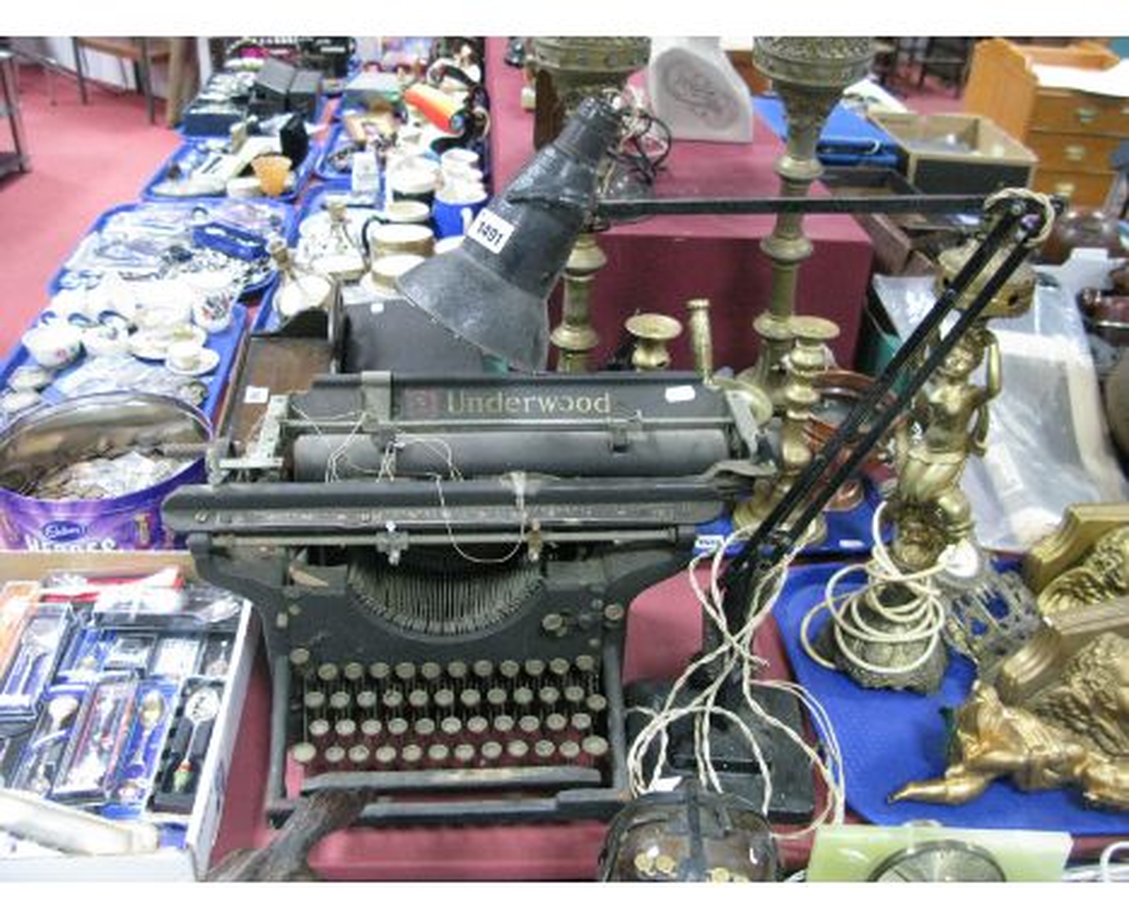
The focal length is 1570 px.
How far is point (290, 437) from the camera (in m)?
1.295
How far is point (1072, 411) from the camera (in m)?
1.820
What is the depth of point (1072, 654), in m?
1.329
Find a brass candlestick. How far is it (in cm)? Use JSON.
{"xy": [927, 502], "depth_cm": 139.9}
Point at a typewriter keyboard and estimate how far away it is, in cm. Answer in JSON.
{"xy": [447, 714], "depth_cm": 132.6}
